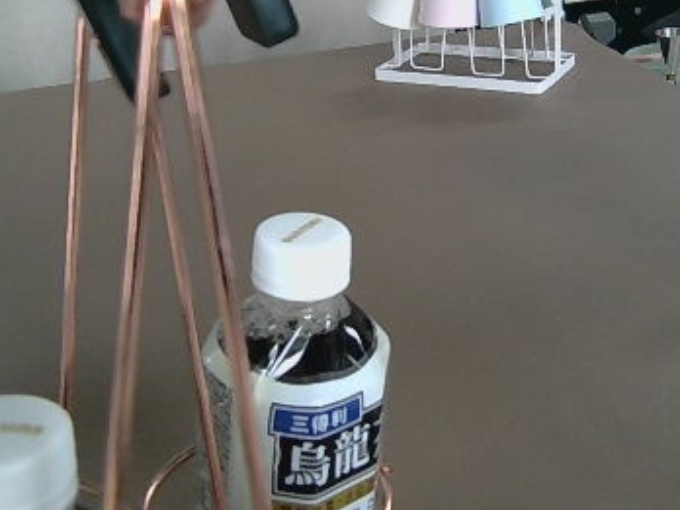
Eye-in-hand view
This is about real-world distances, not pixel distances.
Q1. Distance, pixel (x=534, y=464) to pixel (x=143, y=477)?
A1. That's roughly 21.7 cm.

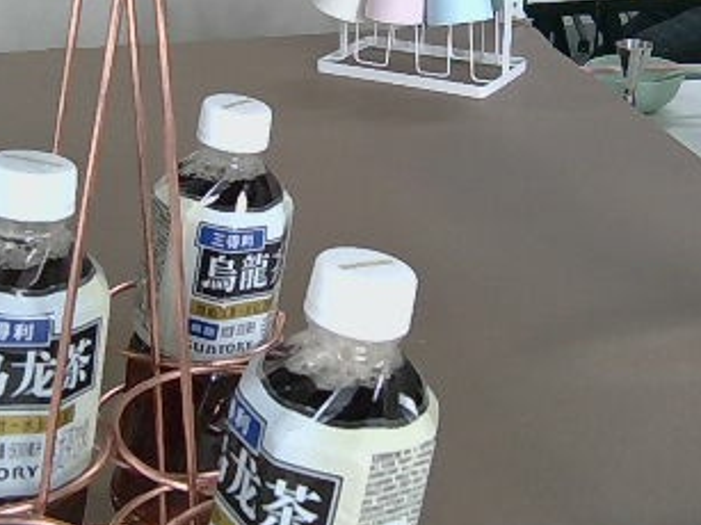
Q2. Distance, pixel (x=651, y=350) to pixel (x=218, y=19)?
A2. That's roughly 144.9 cm.

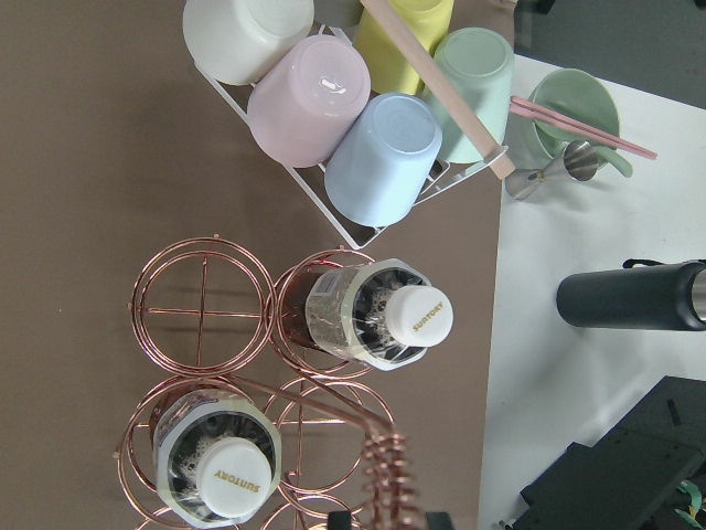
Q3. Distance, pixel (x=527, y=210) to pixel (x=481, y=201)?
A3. That's roughly 16.8 cm.

